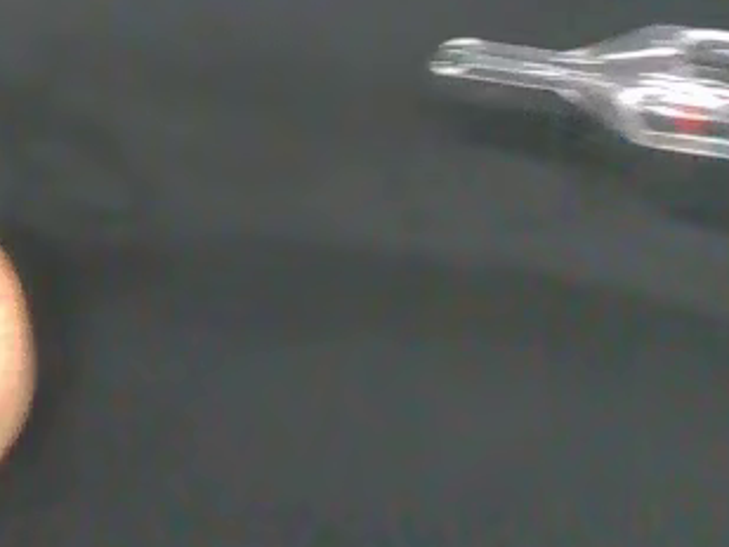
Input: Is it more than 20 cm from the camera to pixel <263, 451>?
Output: Yes
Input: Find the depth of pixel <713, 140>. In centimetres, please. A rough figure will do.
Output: Maybe 43 cm.
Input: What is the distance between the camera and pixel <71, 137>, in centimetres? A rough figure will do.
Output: 41 cm from the camera.
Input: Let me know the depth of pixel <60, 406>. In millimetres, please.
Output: 371 mm.
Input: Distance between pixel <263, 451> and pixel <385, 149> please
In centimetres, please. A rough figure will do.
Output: They're about 10 cm apart.
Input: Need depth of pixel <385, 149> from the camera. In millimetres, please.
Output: Its depth is about 418 mm.
